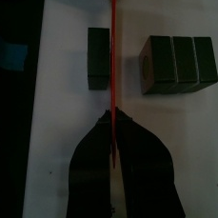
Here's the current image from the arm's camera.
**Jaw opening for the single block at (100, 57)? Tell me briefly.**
To fit around the single block at (100, 57), the fingers should spread 19 mm.

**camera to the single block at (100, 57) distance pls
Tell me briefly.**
Looking through the camera, the single block at (100, 57) is about 126 mm away.

